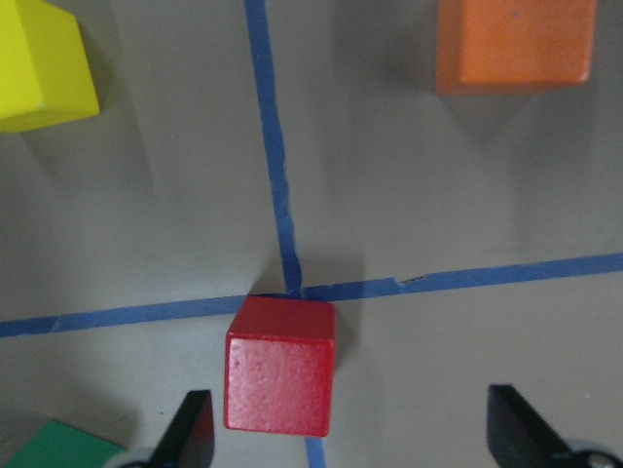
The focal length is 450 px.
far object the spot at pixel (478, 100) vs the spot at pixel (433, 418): the spot at pixel (433, 418)
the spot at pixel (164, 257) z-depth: 246 millimetres
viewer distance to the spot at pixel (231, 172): 235 millimetres
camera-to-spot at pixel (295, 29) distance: 220 millimetres
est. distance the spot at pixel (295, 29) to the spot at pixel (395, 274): 134 millimetres
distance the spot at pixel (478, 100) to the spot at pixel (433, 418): 175 millimetres
